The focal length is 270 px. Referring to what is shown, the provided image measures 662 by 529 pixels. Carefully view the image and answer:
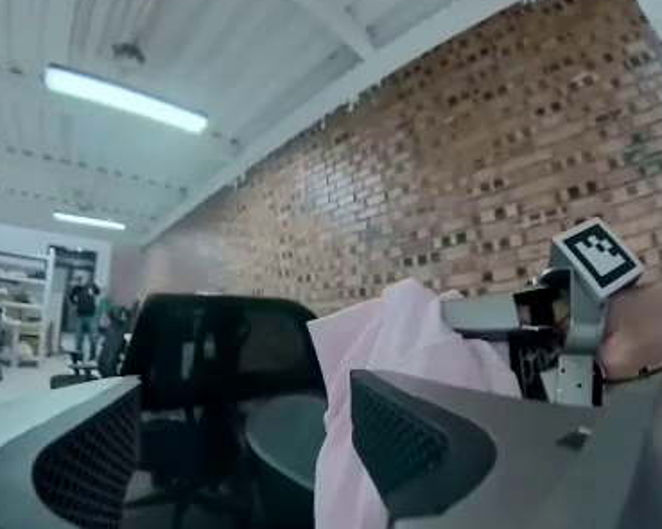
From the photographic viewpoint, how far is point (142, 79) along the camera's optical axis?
152.9cm

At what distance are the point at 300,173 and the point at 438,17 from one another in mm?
1379

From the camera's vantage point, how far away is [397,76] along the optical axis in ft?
4.81

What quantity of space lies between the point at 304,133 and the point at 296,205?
0.58 m

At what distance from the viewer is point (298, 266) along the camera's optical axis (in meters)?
1.86

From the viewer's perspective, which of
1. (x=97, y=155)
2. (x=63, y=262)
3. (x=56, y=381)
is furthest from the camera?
(x=63, y=262)

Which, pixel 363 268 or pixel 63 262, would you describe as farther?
pixel 63 262

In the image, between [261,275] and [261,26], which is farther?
[261,275]

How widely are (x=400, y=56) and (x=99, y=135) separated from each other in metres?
2.94

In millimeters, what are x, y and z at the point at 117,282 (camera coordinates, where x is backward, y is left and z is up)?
(-3635, 3544, -381)

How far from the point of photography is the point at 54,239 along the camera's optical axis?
2982 millimetres

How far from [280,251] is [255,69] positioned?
4.804 feet

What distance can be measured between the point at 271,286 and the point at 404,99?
1528 millimetres

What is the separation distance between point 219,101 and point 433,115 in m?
1.77

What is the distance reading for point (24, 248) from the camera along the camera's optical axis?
101.22 inches

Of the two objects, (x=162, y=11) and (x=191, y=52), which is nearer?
(x=162, y=11)

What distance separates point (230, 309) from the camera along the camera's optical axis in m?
0.42

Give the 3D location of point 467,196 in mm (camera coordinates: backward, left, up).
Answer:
(-1227, -631, 295)

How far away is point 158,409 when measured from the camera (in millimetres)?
292

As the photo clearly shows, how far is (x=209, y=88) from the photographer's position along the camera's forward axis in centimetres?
182.7

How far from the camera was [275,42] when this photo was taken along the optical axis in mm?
1541

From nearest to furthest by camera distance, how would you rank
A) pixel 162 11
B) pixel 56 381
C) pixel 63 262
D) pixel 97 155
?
pixel 162 11 → pixel 56 381 → pixel 97 155 → pixel 63 262

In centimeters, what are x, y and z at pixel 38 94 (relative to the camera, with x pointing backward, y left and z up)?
(-110.0, 228.4, 142.0)
